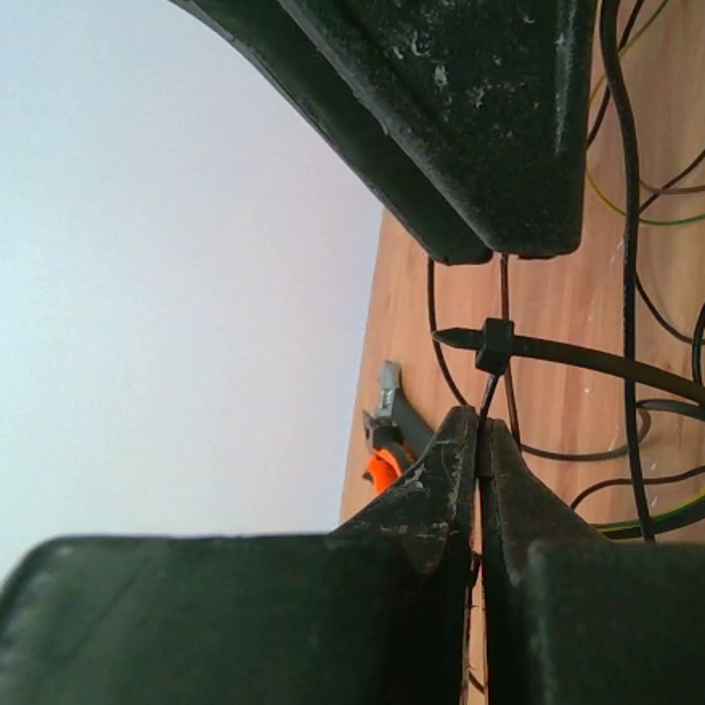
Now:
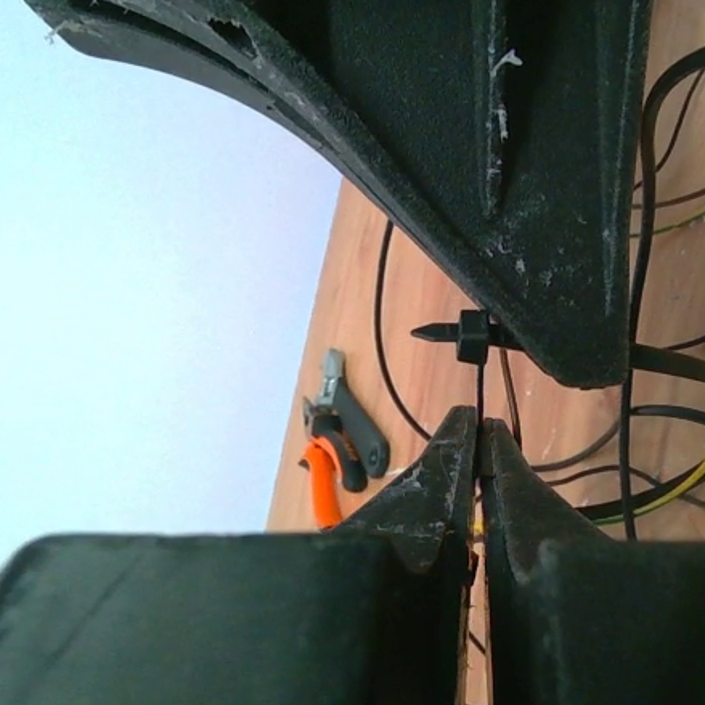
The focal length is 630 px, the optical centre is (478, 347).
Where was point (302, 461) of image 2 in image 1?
[366, 474]
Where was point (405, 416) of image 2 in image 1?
hidden
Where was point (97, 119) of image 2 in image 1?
[150, 157]
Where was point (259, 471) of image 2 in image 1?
[326, 486]
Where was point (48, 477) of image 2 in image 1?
[129, 503]
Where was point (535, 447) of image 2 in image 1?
[598, 446]
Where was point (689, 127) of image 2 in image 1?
out of view
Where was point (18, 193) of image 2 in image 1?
[84, 235]
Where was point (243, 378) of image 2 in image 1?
[304, 396]
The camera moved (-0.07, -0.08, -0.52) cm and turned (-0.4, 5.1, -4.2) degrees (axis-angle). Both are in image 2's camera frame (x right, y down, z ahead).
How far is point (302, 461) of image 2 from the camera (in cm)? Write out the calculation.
In image 1: (366, 474)
Lens distortion: small
With the camera's turn undone = (366, 474) rotated by (0.4, -5.1, 4.2) degrees = (298, 461)
Disparity in x = 298 − 302 = -4 px, too small to triangulate
Depth ≈ 45.9 cm
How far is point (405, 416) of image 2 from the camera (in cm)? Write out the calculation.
In image 1: hidden, so can't triangulate
Depth ≈ 36.4 cm
